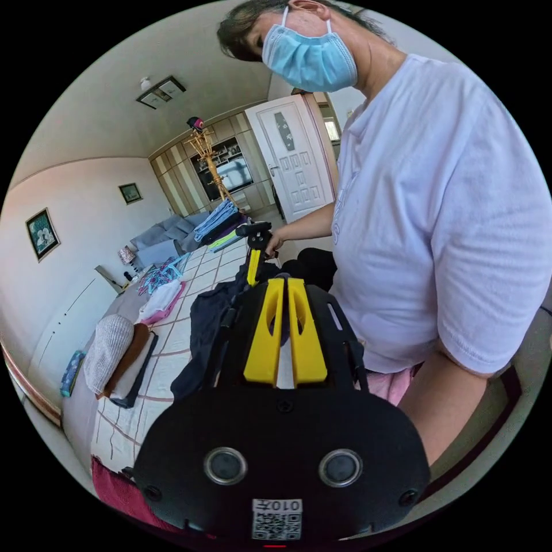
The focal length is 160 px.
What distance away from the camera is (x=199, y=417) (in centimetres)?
4.0

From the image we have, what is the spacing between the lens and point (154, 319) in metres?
0.801

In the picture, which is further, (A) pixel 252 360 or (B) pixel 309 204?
(B) pixel 309 204

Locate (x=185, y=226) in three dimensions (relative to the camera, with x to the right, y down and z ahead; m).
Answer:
(-2.215, -1.307, 3.376)

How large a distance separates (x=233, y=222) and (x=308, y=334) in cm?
133.5

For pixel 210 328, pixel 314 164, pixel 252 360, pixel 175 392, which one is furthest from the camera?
pixel 314 164

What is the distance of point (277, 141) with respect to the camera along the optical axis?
6.873 feet

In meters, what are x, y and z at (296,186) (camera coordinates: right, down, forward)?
(0.334, -1.703, 2.605)

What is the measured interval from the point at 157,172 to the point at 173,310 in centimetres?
483.7

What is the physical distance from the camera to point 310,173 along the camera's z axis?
96.59 inches

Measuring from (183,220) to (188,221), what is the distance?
0.560 feet

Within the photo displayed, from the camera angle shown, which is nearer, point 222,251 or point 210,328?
point 210,328

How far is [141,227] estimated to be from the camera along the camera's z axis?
103.02 inches

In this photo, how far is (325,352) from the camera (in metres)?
0.070

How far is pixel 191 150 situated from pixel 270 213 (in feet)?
9.346

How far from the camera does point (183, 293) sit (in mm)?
960

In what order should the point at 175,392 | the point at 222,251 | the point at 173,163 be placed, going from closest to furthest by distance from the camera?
the point at 175,392 < the point at 222,251 < the point at 173,163

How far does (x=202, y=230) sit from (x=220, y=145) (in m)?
3.965

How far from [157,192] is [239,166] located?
2.337m

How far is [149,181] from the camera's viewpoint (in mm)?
2880

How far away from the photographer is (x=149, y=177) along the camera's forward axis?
289.4cm

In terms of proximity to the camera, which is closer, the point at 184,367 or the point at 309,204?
the point at 184,367

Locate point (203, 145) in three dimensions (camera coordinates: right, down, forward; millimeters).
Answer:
(-1003, -1845, 1580)
